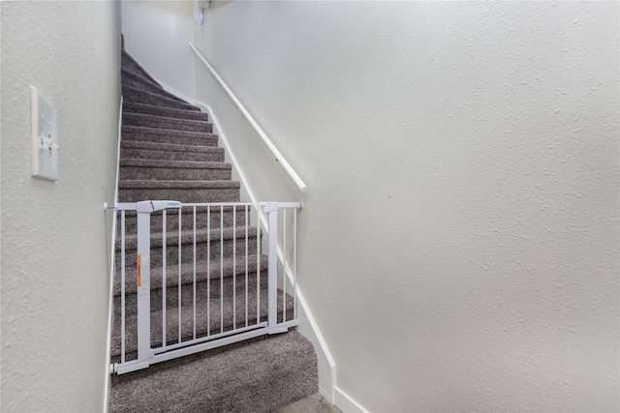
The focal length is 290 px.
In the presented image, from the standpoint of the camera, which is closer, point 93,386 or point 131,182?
point 93,386

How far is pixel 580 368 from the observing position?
2.30ft

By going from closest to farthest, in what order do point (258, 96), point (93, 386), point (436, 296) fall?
point (93, 386), point (436, 296), point (258, 96)

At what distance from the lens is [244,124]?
8.09ft

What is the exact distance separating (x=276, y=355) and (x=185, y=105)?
3050 mm

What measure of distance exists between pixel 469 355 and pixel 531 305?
0.87 feet

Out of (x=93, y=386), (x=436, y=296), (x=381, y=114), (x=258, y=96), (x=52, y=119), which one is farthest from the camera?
(x=258, y=96)

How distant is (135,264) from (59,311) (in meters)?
1.31

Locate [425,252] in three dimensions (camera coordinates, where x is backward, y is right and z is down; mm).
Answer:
(-1042, 415, 166)

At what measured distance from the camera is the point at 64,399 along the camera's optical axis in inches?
19.7

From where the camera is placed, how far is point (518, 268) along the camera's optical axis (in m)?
0.80

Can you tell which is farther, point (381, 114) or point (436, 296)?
point (381, 114)

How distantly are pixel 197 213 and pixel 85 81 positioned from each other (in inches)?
54.7

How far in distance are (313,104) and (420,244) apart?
97 centimetres

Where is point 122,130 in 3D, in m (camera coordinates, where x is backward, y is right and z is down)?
(-2.60, -1.68, -0.68)

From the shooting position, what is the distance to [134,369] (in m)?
1.24

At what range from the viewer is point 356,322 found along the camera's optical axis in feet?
4.39

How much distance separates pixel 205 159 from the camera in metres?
2.77

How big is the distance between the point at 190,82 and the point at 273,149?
288 cm

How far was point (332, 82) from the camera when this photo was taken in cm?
146

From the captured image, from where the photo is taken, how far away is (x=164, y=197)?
2098mm

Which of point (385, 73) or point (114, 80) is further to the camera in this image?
point (114, 80)

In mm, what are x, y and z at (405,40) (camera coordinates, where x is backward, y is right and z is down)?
(-1095, 359, -627)
